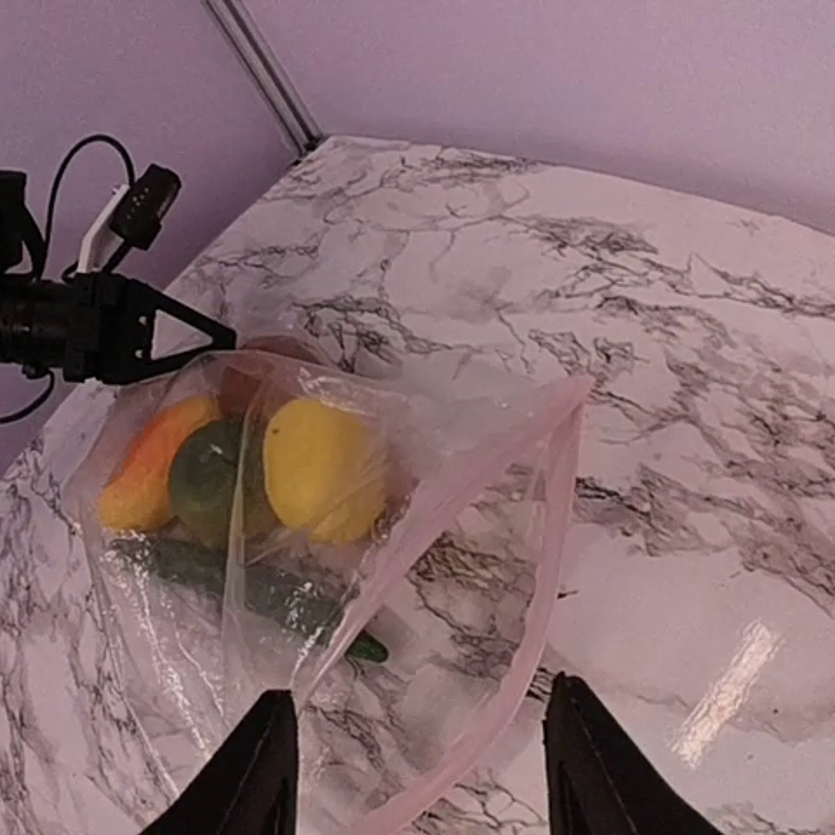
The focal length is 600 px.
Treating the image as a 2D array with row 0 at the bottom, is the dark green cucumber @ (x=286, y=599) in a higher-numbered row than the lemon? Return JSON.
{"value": "no"}
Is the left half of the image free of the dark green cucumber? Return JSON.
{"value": "no"}
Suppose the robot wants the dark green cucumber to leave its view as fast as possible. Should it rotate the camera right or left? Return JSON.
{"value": "right"}
